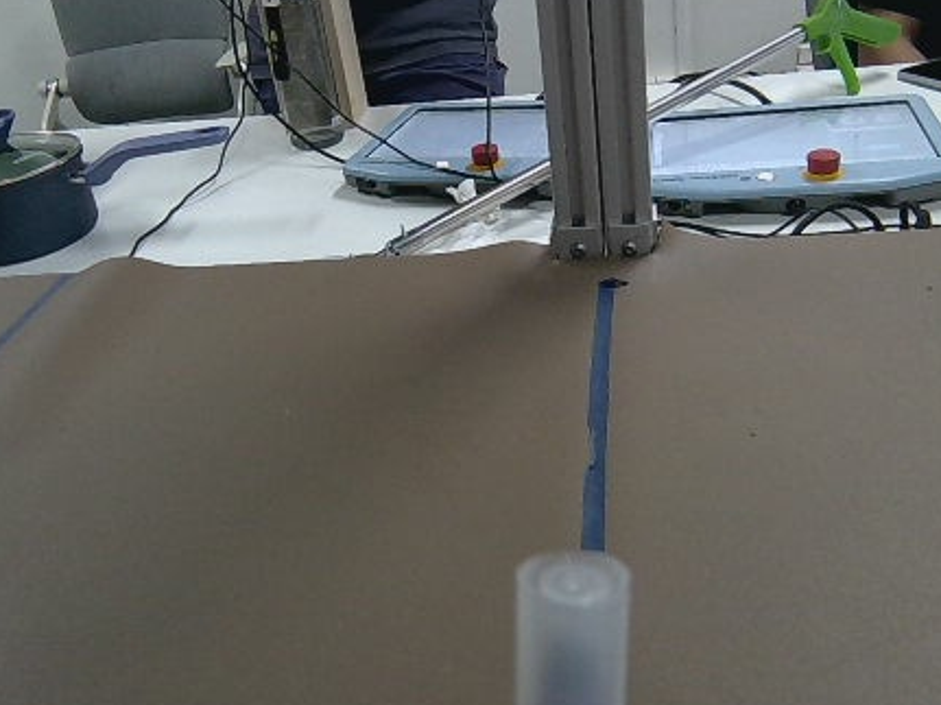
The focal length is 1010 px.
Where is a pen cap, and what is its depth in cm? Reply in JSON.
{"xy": [573, 594], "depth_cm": 12.4}
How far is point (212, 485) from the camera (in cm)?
50.0
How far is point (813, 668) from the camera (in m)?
0.361
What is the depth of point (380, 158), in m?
1.113
